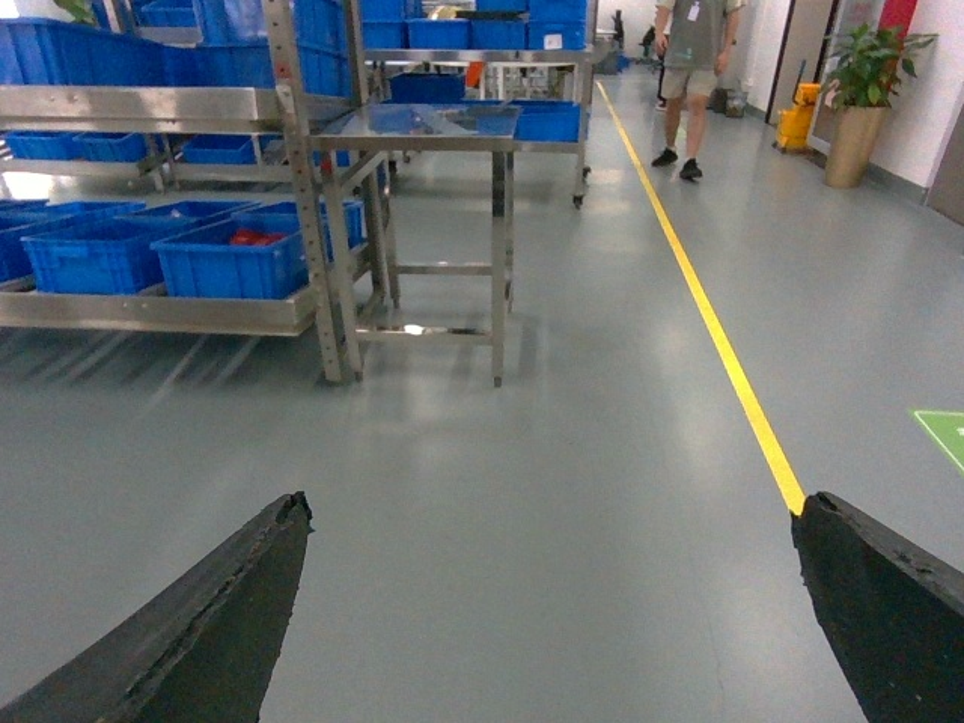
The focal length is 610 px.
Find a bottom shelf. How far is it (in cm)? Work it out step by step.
Location: (152, 312)
Edge pixels: (157, 289), (158, 330)
Size in the image = √((158 - 157)² + (330 - 289)²) = 41 px
Physical size ≈ 11.9 cm
Distance = focal length · physical size / size in the image = 610 · 11.9 / 41 = 177.0 cm
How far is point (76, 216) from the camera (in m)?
2.151
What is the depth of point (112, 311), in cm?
174.5
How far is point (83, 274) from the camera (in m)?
1.764
